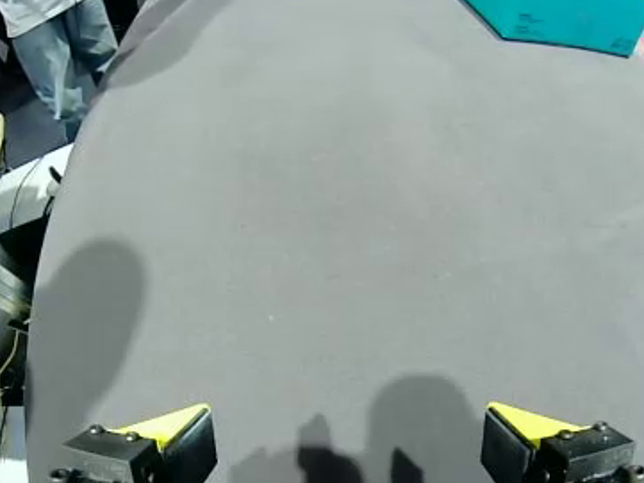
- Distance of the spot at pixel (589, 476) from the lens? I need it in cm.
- 5.2 cm
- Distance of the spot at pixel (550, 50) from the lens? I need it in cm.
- 45.4 cm
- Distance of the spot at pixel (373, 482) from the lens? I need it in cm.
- 20.9 cm
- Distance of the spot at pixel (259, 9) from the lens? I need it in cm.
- 55.3 cm
